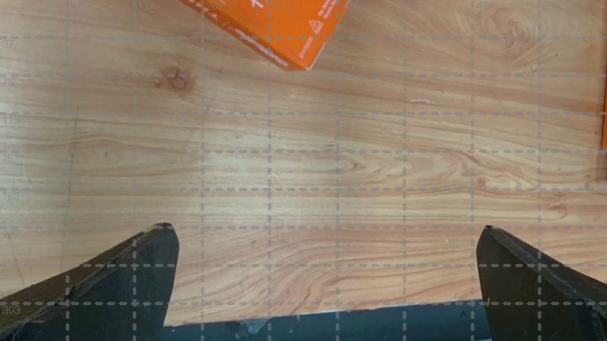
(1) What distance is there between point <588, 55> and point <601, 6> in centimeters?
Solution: 3.2cm
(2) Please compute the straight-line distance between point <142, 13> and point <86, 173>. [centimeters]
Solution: 7.3cm
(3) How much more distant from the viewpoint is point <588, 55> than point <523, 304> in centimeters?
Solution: 22.6cm
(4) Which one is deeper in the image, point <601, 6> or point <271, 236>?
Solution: Point <601, 6>
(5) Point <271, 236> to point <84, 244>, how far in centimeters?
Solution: 8.6cm
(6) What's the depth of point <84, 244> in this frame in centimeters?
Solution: 23.9cm
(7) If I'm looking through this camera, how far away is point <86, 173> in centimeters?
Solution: 23.5cm
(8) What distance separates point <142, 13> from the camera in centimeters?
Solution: 23.4cm
